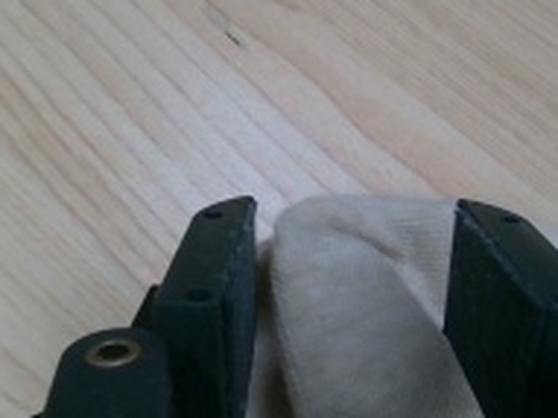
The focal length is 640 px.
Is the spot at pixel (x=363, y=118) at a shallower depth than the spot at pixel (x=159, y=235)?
No
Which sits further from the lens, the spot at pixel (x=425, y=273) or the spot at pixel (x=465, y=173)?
The spot at pixel (x=465, y=173)
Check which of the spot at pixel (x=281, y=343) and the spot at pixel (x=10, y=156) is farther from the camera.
The spot at pixel (x=10, y=156)
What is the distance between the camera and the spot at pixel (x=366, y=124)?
Approximately 6 in
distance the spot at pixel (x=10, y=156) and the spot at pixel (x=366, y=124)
Approximately 3 in
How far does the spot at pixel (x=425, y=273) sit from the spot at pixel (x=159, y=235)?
Approximately 2 in
